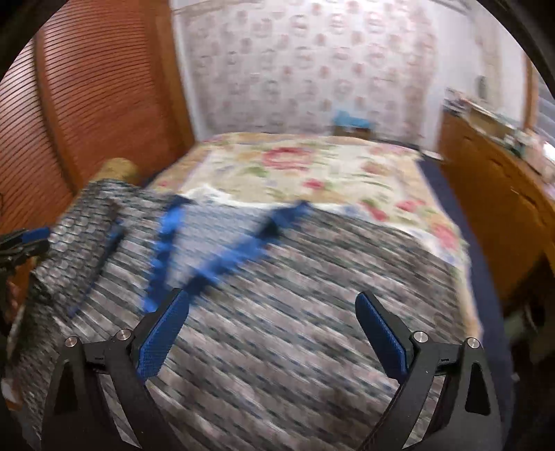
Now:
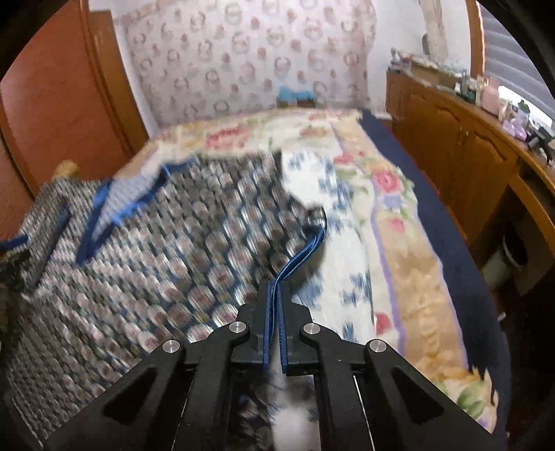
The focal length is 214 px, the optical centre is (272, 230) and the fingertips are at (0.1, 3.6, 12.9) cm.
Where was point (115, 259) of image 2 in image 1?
[221, 335]
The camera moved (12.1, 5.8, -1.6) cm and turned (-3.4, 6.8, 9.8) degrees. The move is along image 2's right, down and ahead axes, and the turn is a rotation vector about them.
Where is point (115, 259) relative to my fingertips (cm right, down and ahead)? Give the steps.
Match in image 1: (221, 335)
Lens distortion: too large to triangulate
Depth ~ 18.3 cm
Right of the camera ~ -17.0 cm
Down from the camera ~ 3.2 cm
From the fingertips = (right, down, depth) - fingertips = (-17.0, 3.2, 18.3) - (0.1, 3.6, 12.9) = (-17.1, -0.4, 5.4) cm
Is that point where the fingertips would close? no
